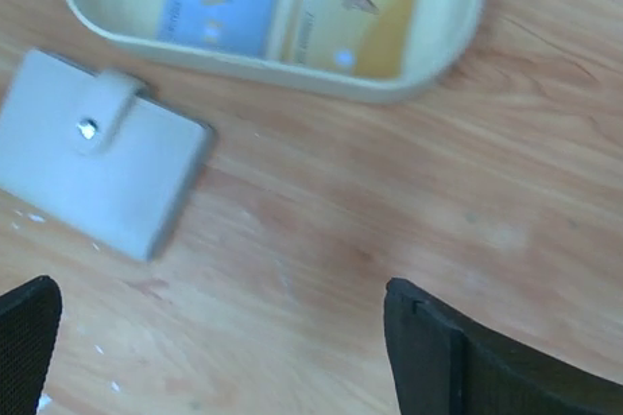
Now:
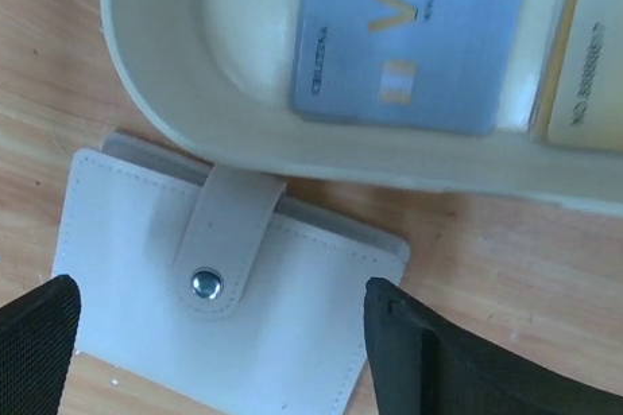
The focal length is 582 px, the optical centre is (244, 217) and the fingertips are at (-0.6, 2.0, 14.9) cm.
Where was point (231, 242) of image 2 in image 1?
[106, 104]
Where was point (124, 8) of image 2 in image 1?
out of view
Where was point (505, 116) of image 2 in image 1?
[267, 55]
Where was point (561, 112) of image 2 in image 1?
[294, 54]
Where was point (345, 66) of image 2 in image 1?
[188, 21]
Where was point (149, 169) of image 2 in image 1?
[68, 65]
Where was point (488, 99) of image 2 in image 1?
[258, 44]
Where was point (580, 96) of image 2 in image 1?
[303, 48]
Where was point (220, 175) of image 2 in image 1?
[107, 74]
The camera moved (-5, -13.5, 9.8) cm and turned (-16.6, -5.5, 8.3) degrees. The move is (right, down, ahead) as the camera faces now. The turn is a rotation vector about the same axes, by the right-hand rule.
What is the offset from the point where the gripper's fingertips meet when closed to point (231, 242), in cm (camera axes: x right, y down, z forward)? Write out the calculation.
In image 1: (106, 104)
Lens distortion: small
With the camera's turn undone = (106, 104) rotated by (16.6, 5.5, -8.3) degrees = (124, -62)
Parallax in y = -62 - 242 = -304 px
Pixels from centre = -62 - 217 = -279 px
Depth = (focal length * move down - pixels from centre * move ahead) / parallax = (582 * (-13.5) - (-279) * 9.8) / (-304) = (-7857 - (-2734.2)) / (-304) = -5122.8 / (-304) = 16.9 cm
Right of the camera = (x - centre x) * depth / focal length = (231 - 244) * 16.9 / 582 = -0.4 cm
Down from the camera = (y - centre y) * depth / focal length = (242 - 217) * 16.9 / 582 = 0.7 cm
Offset = (right, down, depth) - fingertips = (-0.4, 0.7, 16.9) - (-0.6, 2.0, 14.9) = (0.2, -1.3, 2.0) cm
Would closing now pinch that exact spot? no
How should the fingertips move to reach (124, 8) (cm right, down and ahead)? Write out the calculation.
In image 1: out of view, so can't triangulate
Estimated depth ~ 13.9 cm
Right of the camera = (x - centre x) * depth / focal length = (124 - 244) * 13.9 / 582 = -2.9 cm
Down from the camera = (y - centre y) * depth / focal length = (8 - 217) * 13.9 / 582 = -5.0 cm
Offset = (right, down, depth) - fingertips = (-2.9, -5.0, 13.9) - (-0.6, 2.0, 14.9) = (-2.3, -7.0, -1.0) cm
Would closing now pinch that exact spot? no
